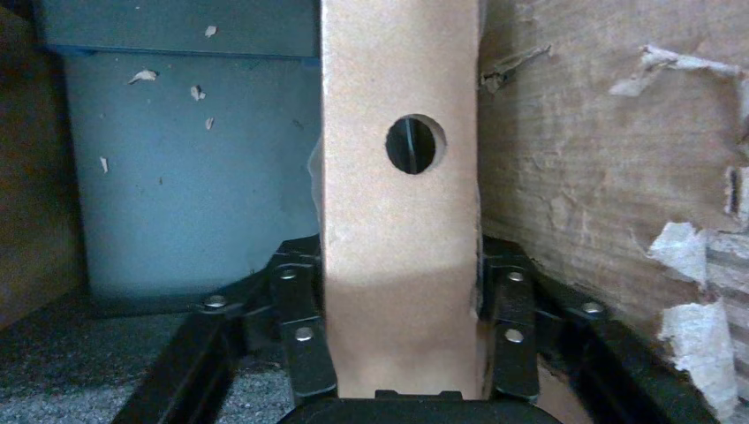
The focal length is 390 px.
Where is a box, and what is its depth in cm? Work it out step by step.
Pixel: (397, 222)
Endpoints: (324, 200), (479, 198)
Apparent size = √((479 − 324)² + (200 − 198)²) = 155 px
Physical size ≈ 4.9 cm
Depth = focal length × physical size ÷ apparent size = 390 × 4.9 ÷ 155 = 12.3 cm
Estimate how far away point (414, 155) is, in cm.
12.3
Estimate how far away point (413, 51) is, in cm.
11.5
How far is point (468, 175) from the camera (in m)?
0.121
